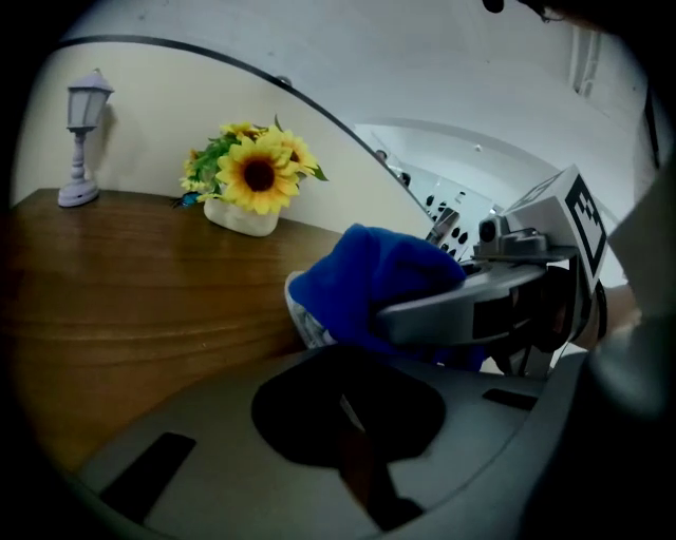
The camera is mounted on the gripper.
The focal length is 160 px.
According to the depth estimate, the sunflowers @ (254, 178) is 167mm from the camera.
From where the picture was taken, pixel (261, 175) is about 170mm away.
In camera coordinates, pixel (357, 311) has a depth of 81mm.
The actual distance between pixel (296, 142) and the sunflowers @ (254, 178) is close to 97mm.
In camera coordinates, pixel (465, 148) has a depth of 2243mm.
